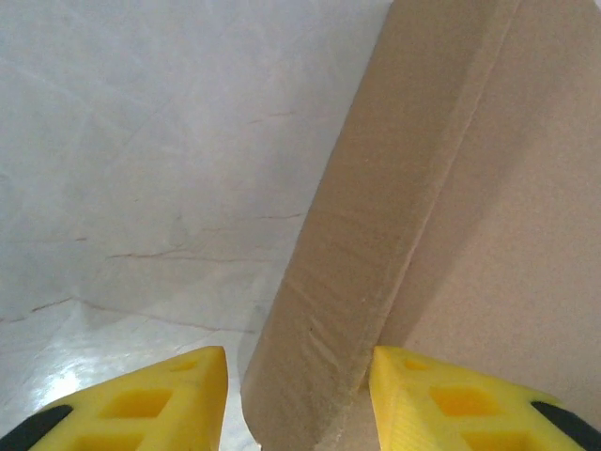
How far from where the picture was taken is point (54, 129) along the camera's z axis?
0.095 m

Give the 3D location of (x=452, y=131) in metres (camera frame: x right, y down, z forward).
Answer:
(0.036, -0.022, 0.083)

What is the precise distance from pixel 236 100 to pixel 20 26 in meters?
0.055

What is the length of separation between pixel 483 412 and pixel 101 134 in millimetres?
111

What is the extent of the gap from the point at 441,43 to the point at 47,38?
9.8 cm

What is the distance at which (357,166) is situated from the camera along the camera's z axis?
10.3 centimetres

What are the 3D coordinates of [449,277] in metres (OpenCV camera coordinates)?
(0.046, 0.015, 0.108)

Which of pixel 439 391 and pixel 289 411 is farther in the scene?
pixel 289 411

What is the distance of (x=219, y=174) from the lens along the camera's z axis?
116 millimetres

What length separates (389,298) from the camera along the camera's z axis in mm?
85

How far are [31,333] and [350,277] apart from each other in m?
0.090

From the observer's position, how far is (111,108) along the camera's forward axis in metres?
0.100

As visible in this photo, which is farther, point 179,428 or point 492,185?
point 492,185

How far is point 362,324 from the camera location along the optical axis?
0.281 ft

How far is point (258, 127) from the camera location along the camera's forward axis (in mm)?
119

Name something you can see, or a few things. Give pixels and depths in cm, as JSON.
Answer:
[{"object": "table", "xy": [122, 188], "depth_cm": 10.5}]

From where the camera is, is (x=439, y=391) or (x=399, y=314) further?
(x=399, y=314)

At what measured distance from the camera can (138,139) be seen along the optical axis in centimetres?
10.4
